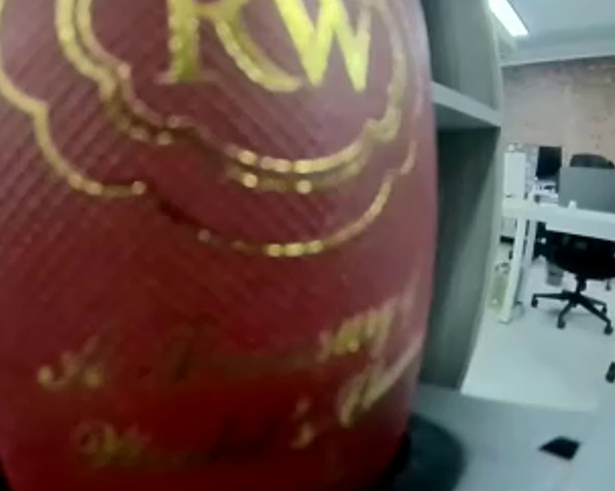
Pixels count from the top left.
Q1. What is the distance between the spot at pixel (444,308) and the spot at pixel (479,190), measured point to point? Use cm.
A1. 11.8 cm

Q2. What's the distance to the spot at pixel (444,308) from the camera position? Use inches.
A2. 12.6 in

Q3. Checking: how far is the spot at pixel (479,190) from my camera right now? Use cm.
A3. 27.9 cm

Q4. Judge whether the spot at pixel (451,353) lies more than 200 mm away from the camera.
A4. yep

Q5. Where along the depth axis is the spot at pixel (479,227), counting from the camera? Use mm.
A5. 285 mm

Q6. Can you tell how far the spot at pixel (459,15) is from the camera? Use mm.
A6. 250 mm

